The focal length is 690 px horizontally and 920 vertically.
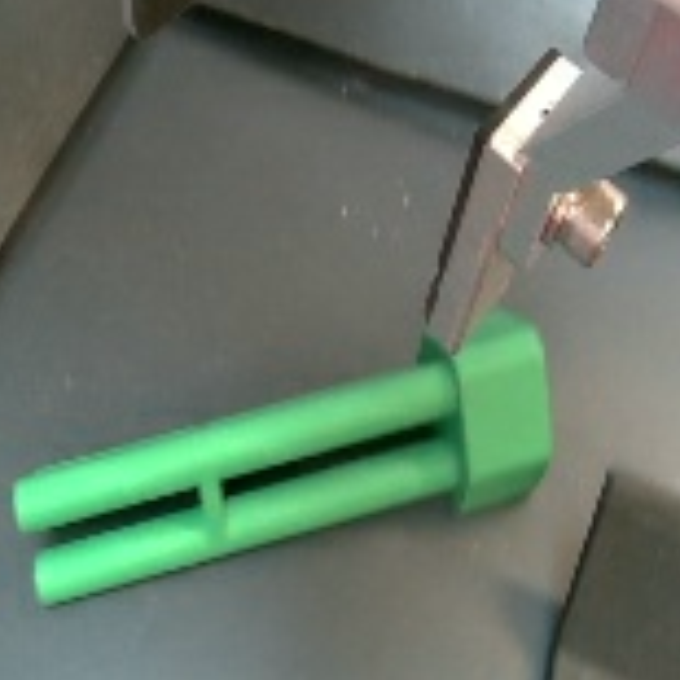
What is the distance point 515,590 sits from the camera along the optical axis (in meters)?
0.212

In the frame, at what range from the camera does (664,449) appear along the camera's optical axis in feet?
0.772

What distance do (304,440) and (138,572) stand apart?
5.6cm

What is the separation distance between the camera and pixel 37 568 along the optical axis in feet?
0.623

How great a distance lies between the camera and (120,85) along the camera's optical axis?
28.3 centimetres

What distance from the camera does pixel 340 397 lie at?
19.7cm

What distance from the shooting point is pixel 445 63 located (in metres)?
0.280

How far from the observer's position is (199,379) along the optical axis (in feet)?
0.757

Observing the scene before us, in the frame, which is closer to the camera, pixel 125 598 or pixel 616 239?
pixel 125 598

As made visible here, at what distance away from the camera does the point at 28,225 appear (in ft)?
0.820

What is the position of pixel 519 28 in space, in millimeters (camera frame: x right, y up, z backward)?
(70, 92, -274)

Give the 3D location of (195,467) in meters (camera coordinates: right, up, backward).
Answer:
(-0.040, -0.026, -0.187)

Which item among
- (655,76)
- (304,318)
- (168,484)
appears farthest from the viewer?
(304,318)

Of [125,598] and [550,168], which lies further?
[125,598]

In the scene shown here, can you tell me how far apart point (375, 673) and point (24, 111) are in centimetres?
19.2

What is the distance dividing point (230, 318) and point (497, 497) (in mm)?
98

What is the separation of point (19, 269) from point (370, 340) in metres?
0.130

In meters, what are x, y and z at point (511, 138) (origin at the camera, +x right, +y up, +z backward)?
(0.028, 0.025, -0.115)

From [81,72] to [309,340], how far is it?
0.417ft

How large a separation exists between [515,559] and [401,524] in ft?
0.112

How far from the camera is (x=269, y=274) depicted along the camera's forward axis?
0.251 meters

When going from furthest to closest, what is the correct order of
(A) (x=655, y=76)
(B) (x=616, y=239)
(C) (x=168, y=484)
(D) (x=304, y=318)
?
(B) (x=616, y=239)
(D) (x=304, y=318)
(C) (x=168, y=484)
(A) (x=655, y=76)
